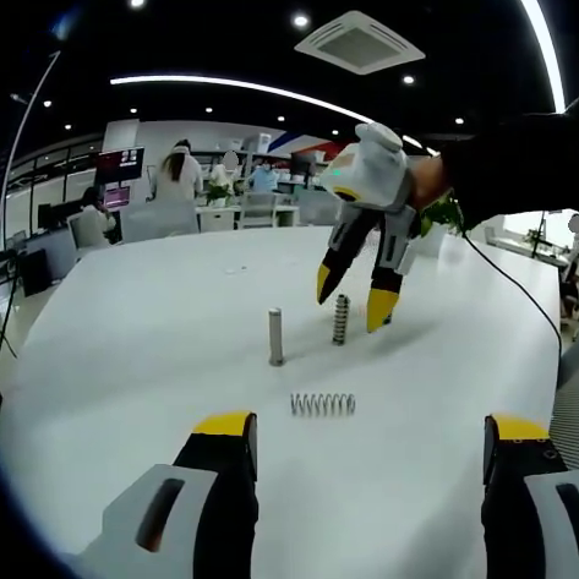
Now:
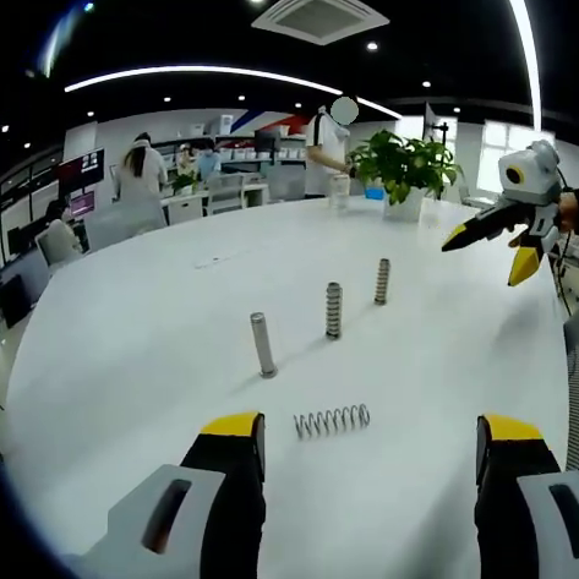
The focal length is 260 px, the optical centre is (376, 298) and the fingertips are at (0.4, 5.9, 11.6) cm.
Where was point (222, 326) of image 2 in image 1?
[239, 323]
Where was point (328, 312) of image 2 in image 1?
[336, 320]
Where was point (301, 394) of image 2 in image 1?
[303, 382]
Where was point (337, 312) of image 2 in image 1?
[344, 321]
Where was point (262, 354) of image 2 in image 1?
[274, 344]
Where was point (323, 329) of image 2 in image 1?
[330, 335]
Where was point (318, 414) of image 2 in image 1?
[312, 396]
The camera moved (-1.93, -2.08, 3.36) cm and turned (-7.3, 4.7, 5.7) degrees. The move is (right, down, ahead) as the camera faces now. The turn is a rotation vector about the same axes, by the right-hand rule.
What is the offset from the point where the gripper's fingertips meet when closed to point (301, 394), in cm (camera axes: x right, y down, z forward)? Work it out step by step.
Same point in image 1: (303, 382)
Lens distortion: small
Corrected for the turn = (303, 382) rotated by (7.3, -4.7, -5.7) degrees = (289, 356)
Disparity in y = 356 - 394 = -38 px
Pixels from centre = 356 - 298 = 58 px
Depth = (focal length · move down - pixels from centre · move ahead) / disparity = (260 · (-2.08) - 58 · 3.36) / (-38) = (-540.8 - 194.88) / (-38) = -735.68 / (-38) = 19.4 cm
Right of the camera ≈ -6.0 cm
Down from the camera ≈ 7.8 cm
Offset = (right, down, depth) - fingertips = (-6.0, 7.8, 19.4) - (0.4, 5.9, 11.6) = (-6.4, 1.9, 7.8) cm
Between the fingers? no
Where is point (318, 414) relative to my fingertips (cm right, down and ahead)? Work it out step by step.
Same point in image 1: (312, 396)
Lens distortion: significant, but it mostly cancels in the depth
Corrected for the turn = (312, 396) rotated by (7.3, -4.7, -5.7) degrees = (300, 368)
Disparity in y = 368 - 414 = -46 px
Pixels from centre = 368 - 298 = 70 px
Depth = (focal length · move down - pixels from centre · move ahead) / disparity = (260 · (-2.08) - 70 · 3.36) / (-46) = (-540.8 - 235.2) / (-46) = -776 / (-46) = 16.9 cm
Right of the camera ≈ -4.1 cm
Down from the camera ≈ 8.3 cm
Offset = (right, down, depth) - fingertips = (-4.1, 8.3, 16.9) - (0.4, 5.9, 11.6) = (-4.5, 2.4, 5.3) cm
Between the fingers? no
